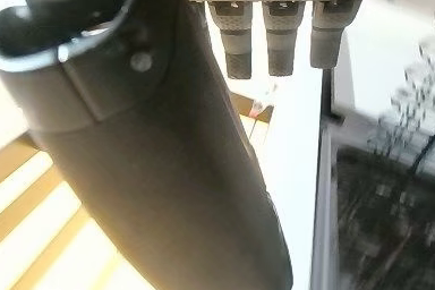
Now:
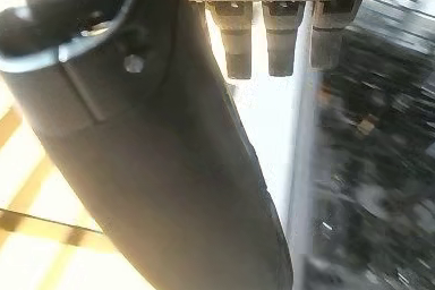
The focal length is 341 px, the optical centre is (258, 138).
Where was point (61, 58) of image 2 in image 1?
on the gripper
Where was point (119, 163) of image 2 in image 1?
on the gripper
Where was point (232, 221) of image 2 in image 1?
on the gripper
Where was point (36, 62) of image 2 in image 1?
on the gripper
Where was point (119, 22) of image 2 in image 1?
on the gripper
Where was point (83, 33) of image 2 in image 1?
on the gripper
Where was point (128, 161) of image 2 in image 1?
on the gripper
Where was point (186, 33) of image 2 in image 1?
on the gripper
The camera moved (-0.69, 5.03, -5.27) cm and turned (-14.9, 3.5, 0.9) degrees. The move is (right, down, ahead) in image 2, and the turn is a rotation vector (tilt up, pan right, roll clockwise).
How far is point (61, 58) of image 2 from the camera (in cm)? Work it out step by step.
Same point in image 1: it moves with the camera, so can't triangulate
Estimated depth ~ 4.5 cm
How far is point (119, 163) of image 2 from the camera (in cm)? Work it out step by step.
Same point in image 1: it moves with the camera, so can't triangulate
Estimated depth ~ 5.7 cm
